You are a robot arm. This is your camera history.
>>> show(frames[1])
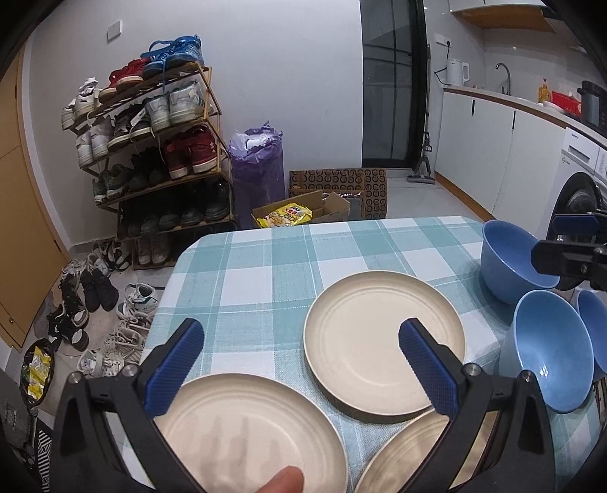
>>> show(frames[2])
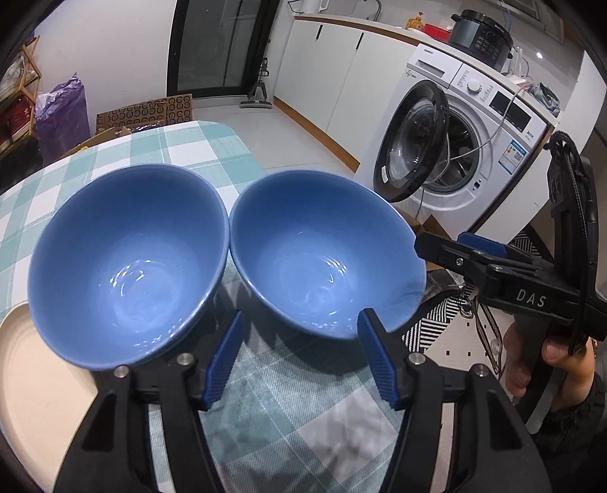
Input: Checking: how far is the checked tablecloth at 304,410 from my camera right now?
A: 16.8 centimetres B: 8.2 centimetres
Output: A: 16.8 centimetres
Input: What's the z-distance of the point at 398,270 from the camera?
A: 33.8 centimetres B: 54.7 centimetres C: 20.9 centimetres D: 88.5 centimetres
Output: C: 20.9 centimetres
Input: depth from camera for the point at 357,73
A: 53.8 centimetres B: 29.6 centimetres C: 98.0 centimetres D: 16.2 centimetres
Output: C: 98.0 centimetres
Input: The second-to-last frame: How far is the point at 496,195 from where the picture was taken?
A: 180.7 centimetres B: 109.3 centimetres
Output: B: 109.3 centimetres
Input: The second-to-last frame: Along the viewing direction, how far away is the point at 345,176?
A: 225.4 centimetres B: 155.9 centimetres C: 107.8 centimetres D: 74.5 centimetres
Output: C: 107.8 centimetres
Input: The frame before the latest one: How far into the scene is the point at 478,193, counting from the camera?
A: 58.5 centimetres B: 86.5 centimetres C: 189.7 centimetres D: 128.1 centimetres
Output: D: 128.1 centimetres
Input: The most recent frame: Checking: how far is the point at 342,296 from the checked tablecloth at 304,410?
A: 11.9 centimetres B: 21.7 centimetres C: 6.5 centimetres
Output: A: 11.9 centimetres
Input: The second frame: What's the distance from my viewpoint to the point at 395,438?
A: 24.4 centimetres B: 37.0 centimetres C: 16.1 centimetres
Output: C: 16.1 centimetres
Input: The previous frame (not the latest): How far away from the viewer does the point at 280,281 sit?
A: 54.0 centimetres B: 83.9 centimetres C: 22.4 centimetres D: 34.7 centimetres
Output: D: 34.7 centimetres
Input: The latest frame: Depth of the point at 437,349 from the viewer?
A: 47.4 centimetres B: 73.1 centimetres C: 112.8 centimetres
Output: B: 73.1 centimetres
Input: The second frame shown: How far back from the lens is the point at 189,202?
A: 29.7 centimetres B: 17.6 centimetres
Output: B: 17.6 centimetres
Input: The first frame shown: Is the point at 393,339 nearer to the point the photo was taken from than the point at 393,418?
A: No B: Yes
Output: A: No
